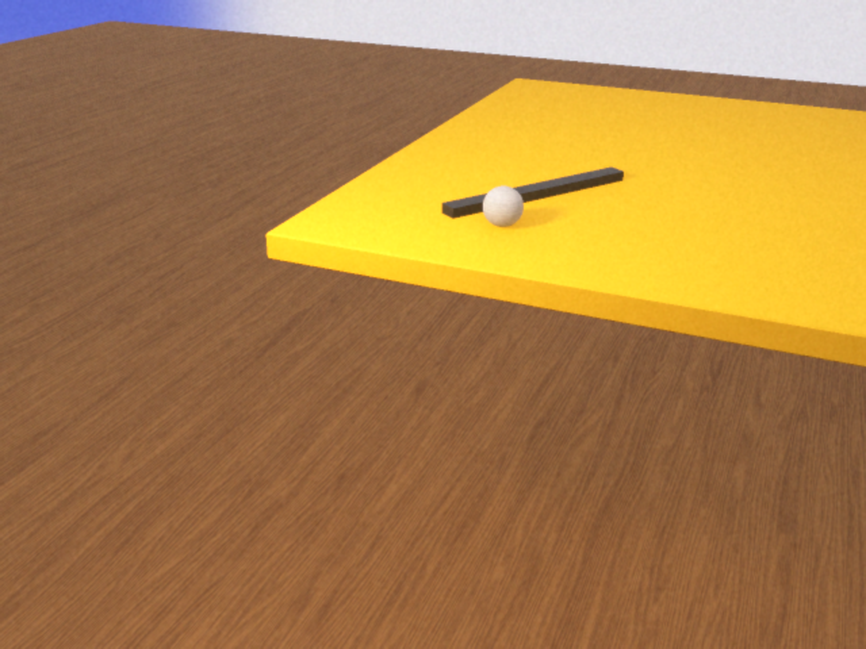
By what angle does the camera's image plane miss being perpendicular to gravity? 63 degrees.
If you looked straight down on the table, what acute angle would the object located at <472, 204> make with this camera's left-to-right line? 33 degrees.
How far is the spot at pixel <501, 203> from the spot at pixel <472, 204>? 62 millimeters.
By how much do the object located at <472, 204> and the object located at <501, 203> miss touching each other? 25 millimeters.
